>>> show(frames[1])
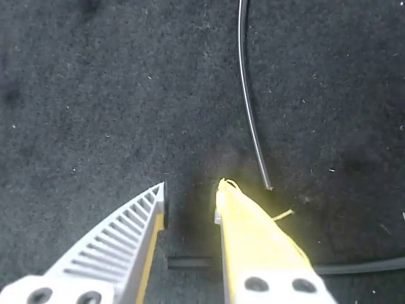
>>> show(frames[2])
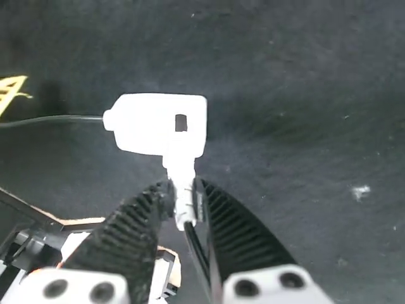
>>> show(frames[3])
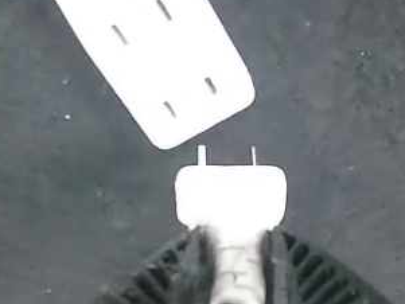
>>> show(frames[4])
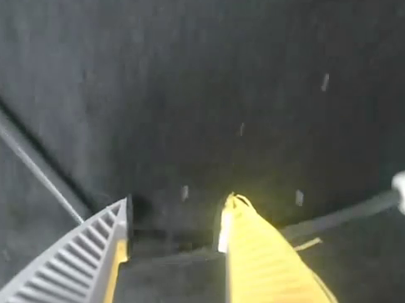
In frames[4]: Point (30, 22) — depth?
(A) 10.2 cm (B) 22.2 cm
A
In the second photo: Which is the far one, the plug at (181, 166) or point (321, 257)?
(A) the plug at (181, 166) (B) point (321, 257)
B
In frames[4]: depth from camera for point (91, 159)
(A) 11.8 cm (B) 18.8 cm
A
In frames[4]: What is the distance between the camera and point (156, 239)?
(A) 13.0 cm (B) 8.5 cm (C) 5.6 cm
A
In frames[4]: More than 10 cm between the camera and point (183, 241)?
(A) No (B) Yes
B
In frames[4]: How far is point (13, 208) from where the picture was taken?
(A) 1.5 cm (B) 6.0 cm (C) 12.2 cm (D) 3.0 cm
C
